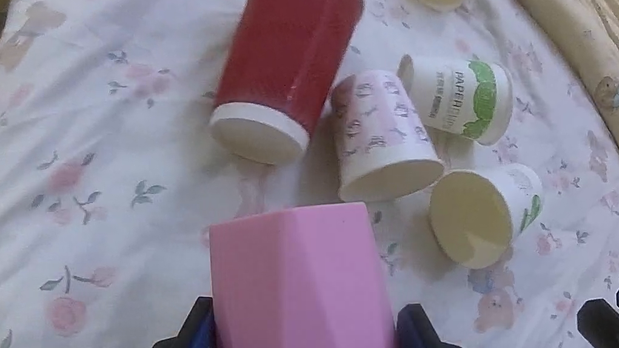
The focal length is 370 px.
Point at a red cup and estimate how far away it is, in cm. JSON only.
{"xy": [285, 56], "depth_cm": 19.7}
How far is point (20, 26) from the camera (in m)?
0.191
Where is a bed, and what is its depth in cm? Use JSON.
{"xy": [94, 129], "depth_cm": 20.3}
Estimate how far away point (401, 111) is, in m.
0.216
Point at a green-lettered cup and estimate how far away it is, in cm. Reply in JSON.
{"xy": [464, 99], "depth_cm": 25.0}
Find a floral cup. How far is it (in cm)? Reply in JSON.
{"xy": [382, 135], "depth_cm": 20.9}
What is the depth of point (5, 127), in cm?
17.1
